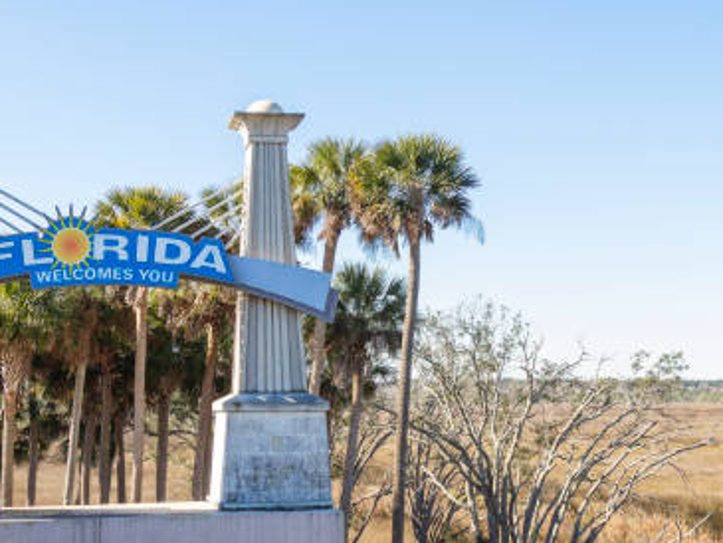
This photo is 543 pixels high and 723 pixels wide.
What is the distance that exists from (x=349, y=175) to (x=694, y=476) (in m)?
45.9

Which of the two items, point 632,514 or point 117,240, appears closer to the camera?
point 117,240

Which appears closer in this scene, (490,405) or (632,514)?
(490,405)

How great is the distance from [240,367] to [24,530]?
188 inches

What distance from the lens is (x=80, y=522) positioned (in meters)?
15.9

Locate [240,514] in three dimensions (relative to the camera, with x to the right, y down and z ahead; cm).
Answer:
(-222, 446, 1642)

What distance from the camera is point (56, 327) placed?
996 inches

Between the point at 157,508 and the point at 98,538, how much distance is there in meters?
1.73

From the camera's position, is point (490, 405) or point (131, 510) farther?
point (490, 405)

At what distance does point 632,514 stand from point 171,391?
22.3 meters

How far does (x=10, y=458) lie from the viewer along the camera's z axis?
92.6 feet

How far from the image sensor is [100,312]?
2789 centimetres

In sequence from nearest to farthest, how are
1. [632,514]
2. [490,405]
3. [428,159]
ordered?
1. [428,159]
2. [490,405]
3. [632,514]

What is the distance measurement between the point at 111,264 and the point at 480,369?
1285 cm

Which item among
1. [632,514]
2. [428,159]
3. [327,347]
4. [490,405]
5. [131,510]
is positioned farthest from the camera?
[632,514]

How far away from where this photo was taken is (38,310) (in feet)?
80.8

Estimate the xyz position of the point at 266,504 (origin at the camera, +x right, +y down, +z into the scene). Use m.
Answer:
(-1.78, 4.34, 16.69)

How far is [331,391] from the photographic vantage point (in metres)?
36.2

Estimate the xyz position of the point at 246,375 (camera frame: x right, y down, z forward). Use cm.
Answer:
(-222, 201, 1724)

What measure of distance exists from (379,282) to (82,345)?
995 centimetres

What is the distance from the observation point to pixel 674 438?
2404 centimetres

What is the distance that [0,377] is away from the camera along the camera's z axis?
30.3 m

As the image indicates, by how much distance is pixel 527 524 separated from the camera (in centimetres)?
2291
